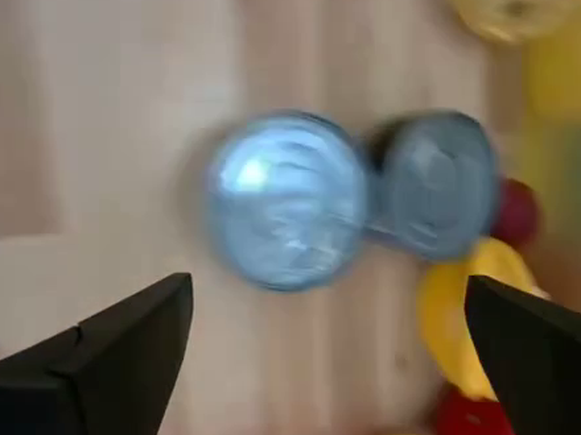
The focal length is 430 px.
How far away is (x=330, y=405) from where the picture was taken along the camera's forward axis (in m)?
0.27

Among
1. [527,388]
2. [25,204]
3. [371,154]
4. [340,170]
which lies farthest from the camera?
[371,154]

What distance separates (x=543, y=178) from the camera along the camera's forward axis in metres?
0.32

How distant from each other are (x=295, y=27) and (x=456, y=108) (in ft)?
0.41

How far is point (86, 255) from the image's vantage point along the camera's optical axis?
196 millimetres

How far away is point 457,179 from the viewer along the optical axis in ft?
0.82

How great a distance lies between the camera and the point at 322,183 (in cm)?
21.2

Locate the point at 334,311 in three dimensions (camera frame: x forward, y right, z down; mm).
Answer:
(261, 27, 57)

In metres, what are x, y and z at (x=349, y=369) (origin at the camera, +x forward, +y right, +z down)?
(0.271, 0.037, 0.097)

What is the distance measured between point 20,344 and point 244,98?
0.508ft

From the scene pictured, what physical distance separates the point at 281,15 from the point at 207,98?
6.0 centimetres

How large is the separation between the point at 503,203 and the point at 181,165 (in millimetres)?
194

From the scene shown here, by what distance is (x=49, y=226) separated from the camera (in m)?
0.19

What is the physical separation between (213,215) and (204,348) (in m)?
0.08

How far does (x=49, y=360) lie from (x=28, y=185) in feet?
0.48

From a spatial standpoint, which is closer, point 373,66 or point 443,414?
point 373,66

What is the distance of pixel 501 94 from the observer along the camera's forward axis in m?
0.30

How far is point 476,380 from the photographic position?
0.834 ft

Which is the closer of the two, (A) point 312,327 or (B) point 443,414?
(A) point 312,327

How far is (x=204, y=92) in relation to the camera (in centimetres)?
21.0

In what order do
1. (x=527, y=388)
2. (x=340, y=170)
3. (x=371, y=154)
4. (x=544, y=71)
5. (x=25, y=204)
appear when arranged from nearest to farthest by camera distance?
(x=527, y=388)
(x=25, y=204)
(x=340, y=170)
(x=371, y=154)
(x=544, y=71)

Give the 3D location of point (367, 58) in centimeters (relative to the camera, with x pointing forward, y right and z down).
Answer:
(24.8, 4.5, -9.2)

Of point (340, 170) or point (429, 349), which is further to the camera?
point (429, 349)
